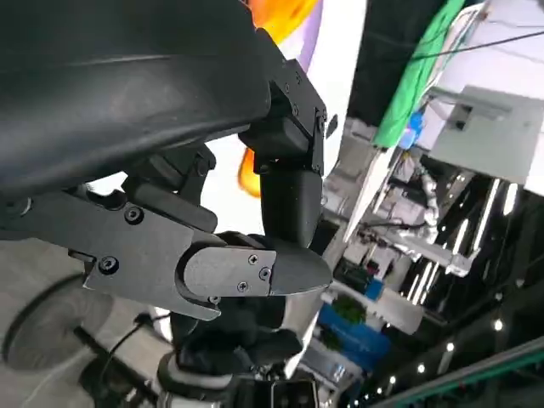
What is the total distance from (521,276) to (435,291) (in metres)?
1.441

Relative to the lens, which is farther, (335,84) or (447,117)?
(447,117)

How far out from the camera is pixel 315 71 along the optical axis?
1.642 feet

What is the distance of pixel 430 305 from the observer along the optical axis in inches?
191.43

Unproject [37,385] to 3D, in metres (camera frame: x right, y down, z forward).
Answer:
(-0.869, 0.659, 1.205)

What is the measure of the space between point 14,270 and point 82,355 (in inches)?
23.81

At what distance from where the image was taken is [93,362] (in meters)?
1.406

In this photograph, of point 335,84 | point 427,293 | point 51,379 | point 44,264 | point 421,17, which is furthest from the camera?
point 427,293

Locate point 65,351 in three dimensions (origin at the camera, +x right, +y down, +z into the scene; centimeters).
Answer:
(-79.4, 55.4, 124.8)

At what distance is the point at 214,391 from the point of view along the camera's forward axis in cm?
31.3

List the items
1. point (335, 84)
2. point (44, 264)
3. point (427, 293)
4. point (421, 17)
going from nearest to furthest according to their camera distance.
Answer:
1. point (335, 84)
2. point (421, 17)
3. point (44, 264)
4. point (427, 293)

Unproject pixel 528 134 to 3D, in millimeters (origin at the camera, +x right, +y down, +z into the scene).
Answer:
(1039, -293, 1366)

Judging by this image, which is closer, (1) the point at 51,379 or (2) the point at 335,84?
(2) the point at 335,84

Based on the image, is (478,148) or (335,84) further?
(478,148)

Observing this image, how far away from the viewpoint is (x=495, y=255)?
4.402 m

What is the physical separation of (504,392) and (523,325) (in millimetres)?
710

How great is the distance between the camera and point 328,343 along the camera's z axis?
16.796 ft

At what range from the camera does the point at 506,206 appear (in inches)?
172.30

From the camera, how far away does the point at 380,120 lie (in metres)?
1.052

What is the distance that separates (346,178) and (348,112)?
423 millimetres

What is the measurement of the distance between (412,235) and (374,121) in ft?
5.243

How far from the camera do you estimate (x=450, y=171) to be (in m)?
2.713

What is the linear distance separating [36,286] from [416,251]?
2.248m
